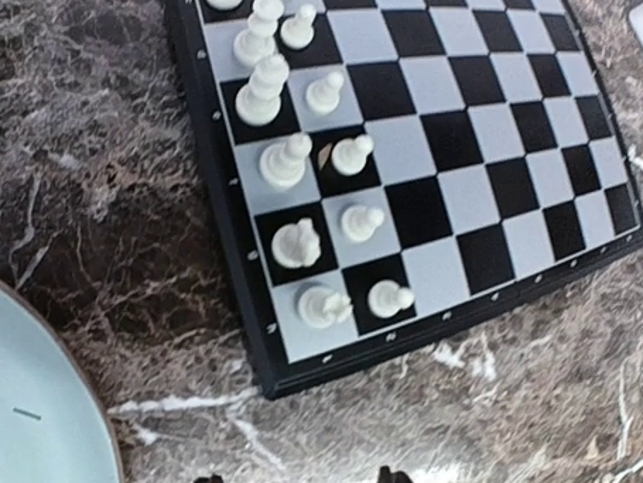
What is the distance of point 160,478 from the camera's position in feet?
0.629

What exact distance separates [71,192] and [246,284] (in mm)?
90

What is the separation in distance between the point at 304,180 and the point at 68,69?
0.418ft

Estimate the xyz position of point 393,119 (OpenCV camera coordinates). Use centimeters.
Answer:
(3.6, -6.0, 23.2)

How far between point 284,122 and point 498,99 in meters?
0.128

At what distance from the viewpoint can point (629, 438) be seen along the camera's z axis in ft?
0.935

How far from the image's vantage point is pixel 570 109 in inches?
10.91

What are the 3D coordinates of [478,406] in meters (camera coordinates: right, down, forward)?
(0.086, 0.089, 0.246)

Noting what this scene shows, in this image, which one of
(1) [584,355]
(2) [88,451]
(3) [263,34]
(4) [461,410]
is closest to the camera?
(2) [88,451]

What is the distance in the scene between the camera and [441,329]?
8.89 inches

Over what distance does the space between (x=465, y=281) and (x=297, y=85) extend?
124 mm

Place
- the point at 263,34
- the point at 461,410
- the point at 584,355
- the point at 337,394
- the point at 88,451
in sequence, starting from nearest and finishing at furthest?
1. the point at 88,451
2. the point at 263,34
3. the point at 337,394
4. the point at 461,410
5. the point at 584,355

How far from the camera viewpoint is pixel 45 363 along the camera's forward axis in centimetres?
16.7

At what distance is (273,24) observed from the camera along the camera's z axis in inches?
7.88

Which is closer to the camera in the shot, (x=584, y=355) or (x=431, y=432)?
(x=431, y=432)

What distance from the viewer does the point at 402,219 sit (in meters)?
0.226

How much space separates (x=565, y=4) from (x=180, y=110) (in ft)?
0.925

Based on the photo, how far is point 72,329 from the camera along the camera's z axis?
0.189 metres

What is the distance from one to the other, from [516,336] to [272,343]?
146 millimetres

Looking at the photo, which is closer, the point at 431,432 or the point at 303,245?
the point at 303,245

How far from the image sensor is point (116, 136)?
0.206m

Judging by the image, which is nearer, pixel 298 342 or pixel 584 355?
pixel 298 342

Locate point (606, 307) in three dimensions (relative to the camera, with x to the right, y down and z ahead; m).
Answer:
(0.193, 0.044, 0.288)
